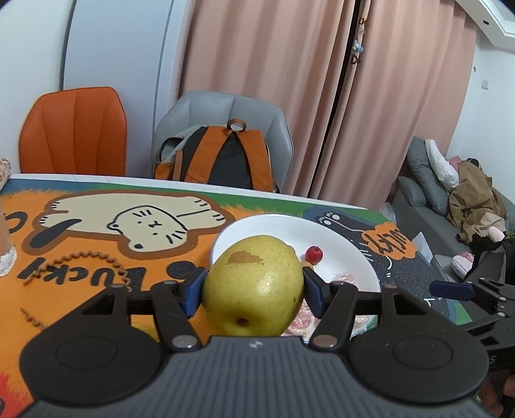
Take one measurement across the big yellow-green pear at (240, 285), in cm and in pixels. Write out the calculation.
Real size: about 5.2 cm
Opposite edges: (203, 285), (303, 285)
Size in pixels = 303 - 203 = 100 px
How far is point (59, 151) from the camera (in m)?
0.698
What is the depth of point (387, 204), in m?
1.928
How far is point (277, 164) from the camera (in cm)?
77.4
